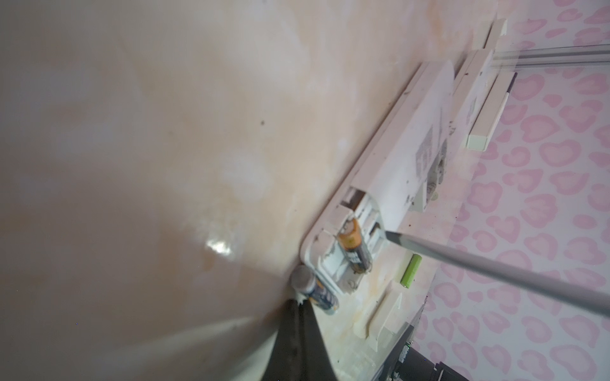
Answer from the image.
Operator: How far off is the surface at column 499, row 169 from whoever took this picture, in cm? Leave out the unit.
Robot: 64.3
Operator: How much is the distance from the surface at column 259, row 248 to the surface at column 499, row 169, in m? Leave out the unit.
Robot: 0.850
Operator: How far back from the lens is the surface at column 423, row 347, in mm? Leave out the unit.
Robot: 713
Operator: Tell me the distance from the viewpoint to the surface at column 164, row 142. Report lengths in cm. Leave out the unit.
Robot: 4.3
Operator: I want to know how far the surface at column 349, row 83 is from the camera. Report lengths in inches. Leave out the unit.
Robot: 3.2
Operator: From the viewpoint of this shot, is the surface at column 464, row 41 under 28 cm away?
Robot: Yes.
